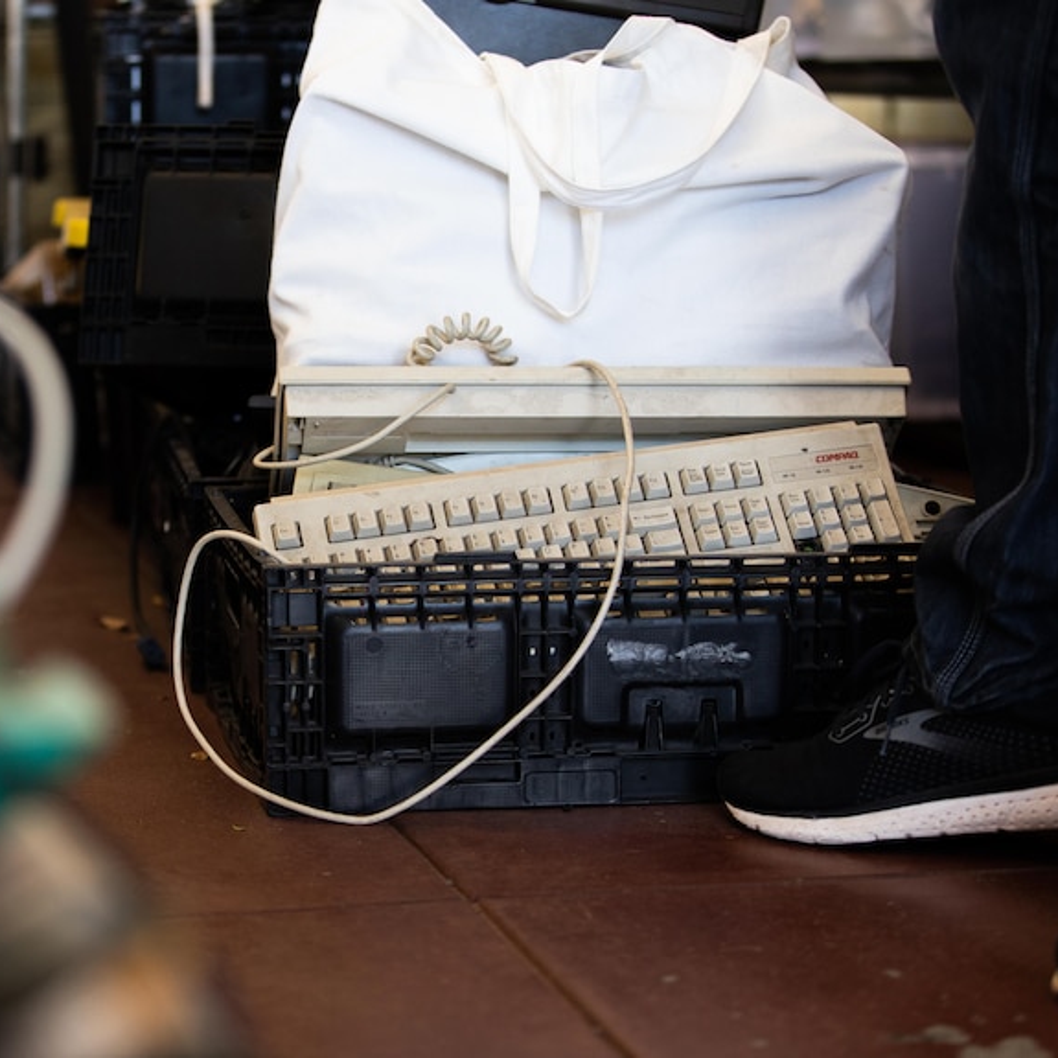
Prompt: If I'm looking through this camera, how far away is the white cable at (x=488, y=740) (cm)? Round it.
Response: Approx. 177 centimetres.

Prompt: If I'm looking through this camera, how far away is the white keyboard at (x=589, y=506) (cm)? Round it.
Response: Approx. 185 centimetres.

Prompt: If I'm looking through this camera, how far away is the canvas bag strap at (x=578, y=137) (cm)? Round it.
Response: Approx. 187 centimetres.

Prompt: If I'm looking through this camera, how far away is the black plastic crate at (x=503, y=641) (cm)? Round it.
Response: Approx. 176 centimetres.

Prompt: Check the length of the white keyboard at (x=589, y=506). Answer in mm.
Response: Approx. 467 millimetres.

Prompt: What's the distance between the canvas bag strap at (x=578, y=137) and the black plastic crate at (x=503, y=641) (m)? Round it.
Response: Approx. 0.39 metres.

